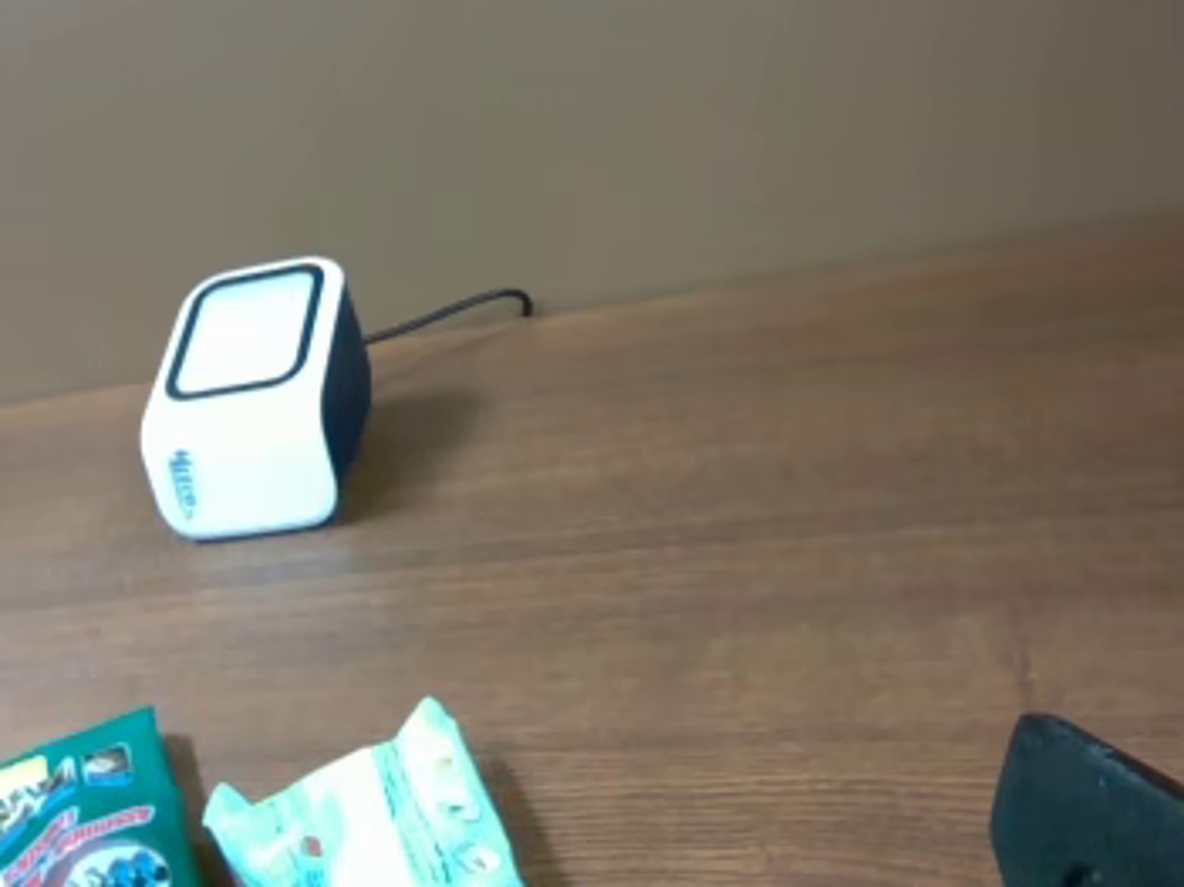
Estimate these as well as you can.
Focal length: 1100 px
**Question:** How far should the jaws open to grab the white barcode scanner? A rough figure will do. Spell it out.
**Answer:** One hundred three millimetres.

